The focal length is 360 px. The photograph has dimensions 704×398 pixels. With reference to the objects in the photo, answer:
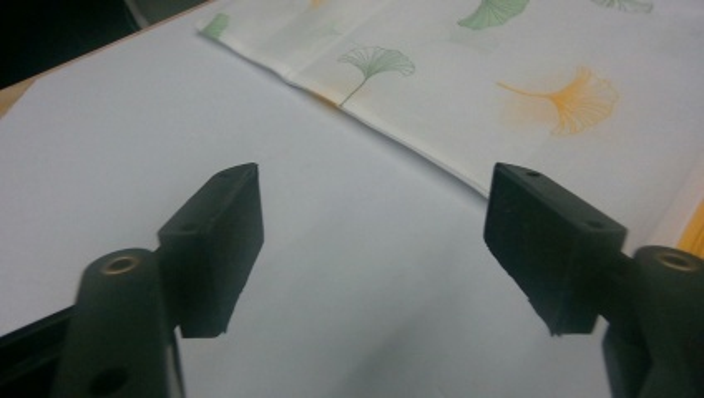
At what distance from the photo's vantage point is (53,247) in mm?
195

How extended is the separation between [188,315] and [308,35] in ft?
0.914

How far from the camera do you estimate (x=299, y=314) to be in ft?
0.500

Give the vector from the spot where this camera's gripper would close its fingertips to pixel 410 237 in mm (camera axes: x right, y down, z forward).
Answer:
(18, 16, 59)

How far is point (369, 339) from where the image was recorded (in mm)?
142

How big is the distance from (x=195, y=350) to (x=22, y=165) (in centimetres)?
21.1

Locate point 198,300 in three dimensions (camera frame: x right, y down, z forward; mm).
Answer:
(-33, 22, 77)

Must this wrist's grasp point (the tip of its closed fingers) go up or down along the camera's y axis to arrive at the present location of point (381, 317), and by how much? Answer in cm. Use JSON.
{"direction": "down", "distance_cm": 4.6}

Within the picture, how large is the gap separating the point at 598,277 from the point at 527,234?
0.061 ft

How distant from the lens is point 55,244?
19.6 centimetres

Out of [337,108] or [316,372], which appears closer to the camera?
[316,372]

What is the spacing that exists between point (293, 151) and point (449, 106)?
3.95 inches

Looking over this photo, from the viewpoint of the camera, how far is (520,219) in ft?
0.302

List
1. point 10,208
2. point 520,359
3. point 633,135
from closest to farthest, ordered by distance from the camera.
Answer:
1. point 520,359
2. point 633,135
3. point 10,208

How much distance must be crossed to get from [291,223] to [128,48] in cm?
30.1

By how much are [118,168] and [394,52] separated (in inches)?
8.11

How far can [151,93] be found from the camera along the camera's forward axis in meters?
0.290

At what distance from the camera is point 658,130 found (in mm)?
190

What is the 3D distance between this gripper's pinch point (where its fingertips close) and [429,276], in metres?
0.060

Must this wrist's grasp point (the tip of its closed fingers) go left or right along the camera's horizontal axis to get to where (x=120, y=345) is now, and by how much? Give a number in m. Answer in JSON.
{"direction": "left", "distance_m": 0.045}

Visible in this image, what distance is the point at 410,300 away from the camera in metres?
0.150

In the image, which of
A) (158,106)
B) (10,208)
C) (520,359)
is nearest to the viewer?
(520,359)

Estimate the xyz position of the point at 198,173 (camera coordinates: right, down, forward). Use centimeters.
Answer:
(-9.4, -1.6, 21.9)

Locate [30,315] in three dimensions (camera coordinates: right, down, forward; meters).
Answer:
(-0.152, 0.055, 0.169)

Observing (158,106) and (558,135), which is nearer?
(558,135)

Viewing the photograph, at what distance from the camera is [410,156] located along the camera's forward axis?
206mm

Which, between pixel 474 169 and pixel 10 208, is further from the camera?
pixel 10 208
